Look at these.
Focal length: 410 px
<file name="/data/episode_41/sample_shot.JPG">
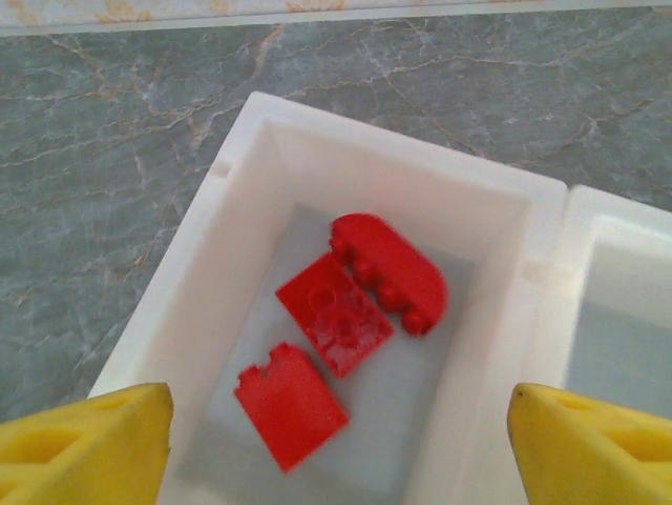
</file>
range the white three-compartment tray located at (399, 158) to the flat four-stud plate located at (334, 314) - 7 centimeters
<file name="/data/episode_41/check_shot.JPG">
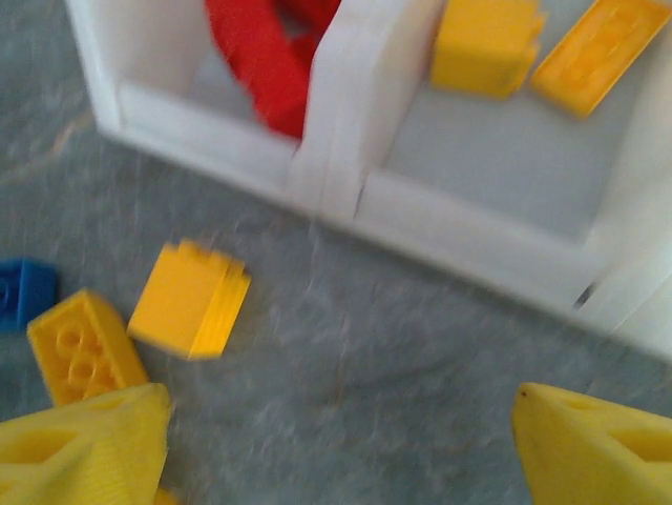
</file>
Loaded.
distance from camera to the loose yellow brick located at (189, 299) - 17 centimeters
